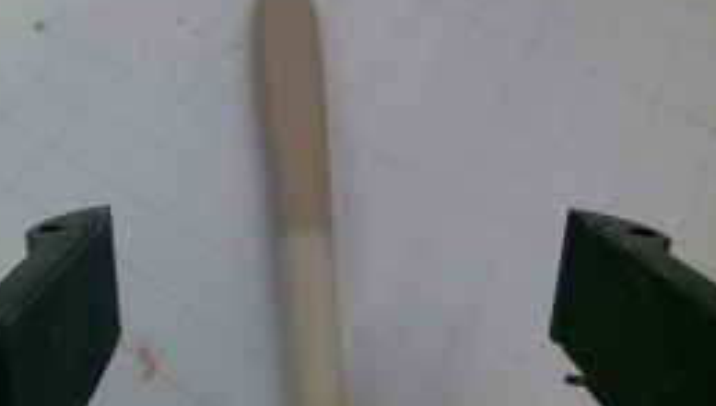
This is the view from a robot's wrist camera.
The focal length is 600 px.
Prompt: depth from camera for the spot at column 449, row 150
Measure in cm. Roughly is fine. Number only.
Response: 21

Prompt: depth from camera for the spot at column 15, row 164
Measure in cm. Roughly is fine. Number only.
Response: 18

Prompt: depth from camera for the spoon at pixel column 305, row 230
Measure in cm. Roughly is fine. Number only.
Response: 18

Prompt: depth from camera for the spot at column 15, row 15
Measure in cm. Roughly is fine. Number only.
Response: 21

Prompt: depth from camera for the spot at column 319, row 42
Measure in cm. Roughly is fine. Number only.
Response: 22

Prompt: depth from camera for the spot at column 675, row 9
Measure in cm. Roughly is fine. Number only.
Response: 27

